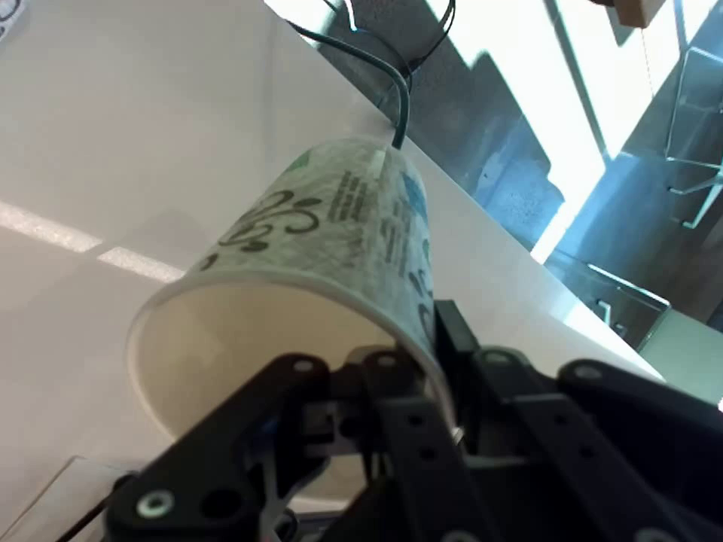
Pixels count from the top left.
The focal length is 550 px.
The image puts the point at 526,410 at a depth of 0.103 metres.
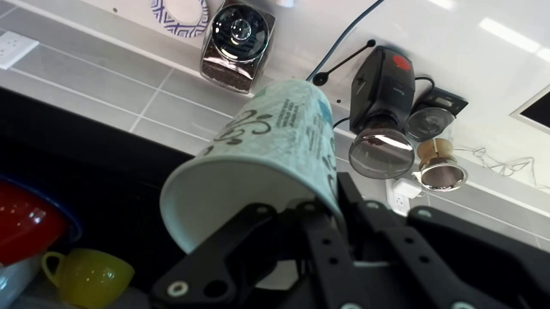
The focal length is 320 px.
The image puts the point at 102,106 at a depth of 0.726 metres.
